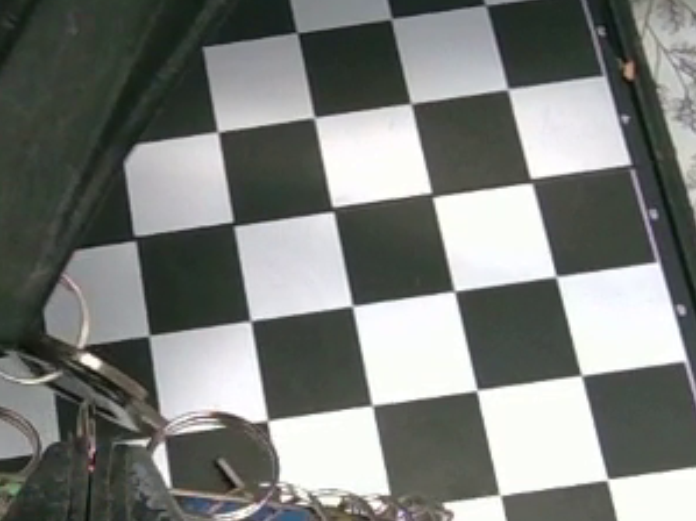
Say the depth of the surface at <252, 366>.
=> 34.4 cm
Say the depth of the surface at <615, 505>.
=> 34.8 cm
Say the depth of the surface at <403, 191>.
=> 37.3 cm
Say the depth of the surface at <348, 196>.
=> 37.0 cm
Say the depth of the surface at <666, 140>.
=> 39.3 cm
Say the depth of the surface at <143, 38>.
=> 13.7 cm
